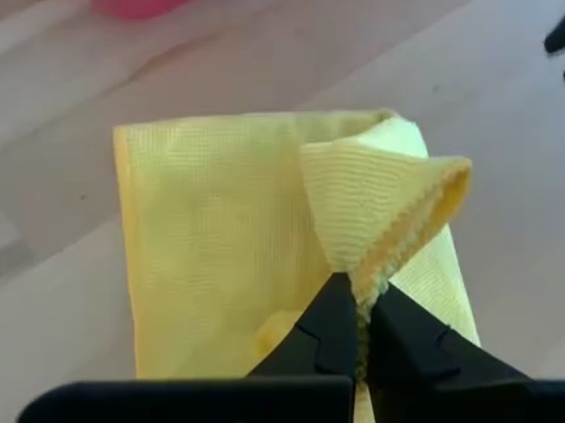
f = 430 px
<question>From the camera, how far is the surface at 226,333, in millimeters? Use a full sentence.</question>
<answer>The camera is separated from the surface at 226,333 by 187 millimeters.</answer>
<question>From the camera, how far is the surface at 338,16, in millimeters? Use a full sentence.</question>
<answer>The camera is separated from the surface at 338,16 by 219 millimeters.</answer>
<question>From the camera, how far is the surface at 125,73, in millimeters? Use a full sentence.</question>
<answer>The camera is separated from the surface at 125,73 by 198 millimeters.</answer>
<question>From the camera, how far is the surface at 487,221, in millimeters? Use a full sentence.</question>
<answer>The camera is separated from the surface at 487,221 by 225 millimeters.</answer>
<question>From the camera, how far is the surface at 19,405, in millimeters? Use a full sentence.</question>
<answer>The camera is separated from the surface at 19,405 by 181 millimeters.</answer>
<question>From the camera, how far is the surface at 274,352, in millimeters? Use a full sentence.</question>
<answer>The camera is separated from the surface at 274,352 by 64 millimeters.</answer>
